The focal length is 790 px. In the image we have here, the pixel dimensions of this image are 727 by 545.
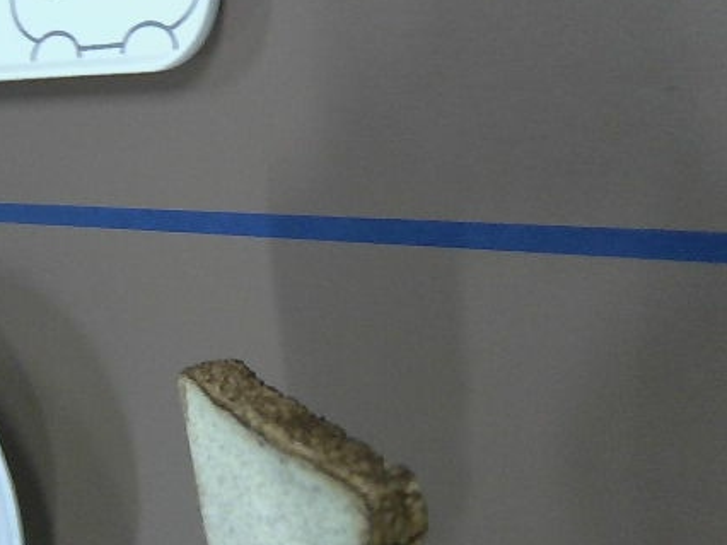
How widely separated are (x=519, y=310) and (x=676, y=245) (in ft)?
0.18

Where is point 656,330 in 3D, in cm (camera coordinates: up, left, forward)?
(-1.9, -9.6, 27.0)

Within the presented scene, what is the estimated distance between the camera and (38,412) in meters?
0.38

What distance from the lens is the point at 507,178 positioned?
286 millimetres

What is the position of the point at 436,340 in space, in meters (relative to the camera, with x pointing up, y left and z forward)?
(-0.026, -0.027, 0.301)

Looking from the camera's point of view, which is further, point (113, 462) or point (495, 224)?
point (113, 462)

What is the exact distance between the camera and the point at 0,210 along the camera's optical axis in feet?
1.26

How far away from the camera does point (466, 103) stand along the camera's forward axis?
0.29 m

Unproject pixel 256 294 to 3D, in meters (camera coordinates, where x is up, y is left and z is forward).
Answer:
(-0.009, 0.045, 0.330)

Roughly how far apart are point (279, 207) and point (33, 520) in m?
0.21

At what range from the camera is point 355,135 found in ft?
1.01

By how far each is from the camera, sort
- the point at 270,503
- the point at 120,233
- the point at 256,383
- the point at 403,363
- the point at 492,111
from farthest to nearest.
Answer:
the point at 120,233 > the point at 403,363 > the point at 492,111 > the point at 256,383 > the point at 270,503

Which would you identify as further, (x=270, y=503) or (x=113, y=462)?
(x=113, y=462)

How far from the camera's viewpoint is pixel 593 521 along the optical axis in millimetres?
283

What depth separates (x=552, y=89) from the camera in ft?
0.91

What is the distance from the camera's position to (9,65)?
376mm

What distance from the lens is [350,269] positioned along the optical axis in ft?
1.03

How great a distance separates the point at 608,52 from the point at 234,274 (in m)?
0.17

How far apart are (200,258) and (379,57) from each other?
0.378 feet

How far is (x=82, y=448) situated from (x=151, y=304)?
0.08m

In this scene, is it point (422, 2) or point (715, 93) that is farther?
point (422, 2)

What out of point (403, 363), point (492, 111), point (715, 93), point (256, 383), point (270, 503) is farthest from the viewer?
point (403, 363)

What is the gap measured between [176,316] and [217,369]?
16.8 cm
